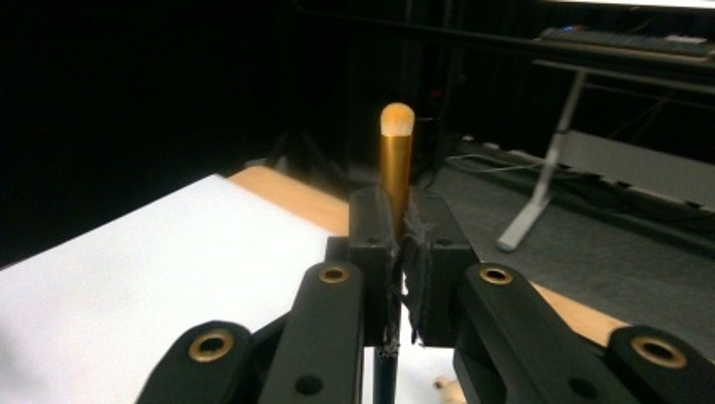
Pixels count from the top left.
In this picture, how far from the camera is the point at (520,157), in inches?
83.9 inches

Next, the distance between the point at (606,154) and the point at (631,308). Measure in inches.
23.5 inches

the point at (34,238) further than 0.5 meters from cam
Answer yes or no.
yes

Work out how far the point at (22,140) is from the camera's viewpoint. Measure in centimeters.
90.5 centimeters

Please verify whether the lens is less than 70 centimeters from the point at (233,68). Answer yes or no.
no

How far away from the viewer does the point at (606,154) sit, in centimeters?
145.1 centimeters

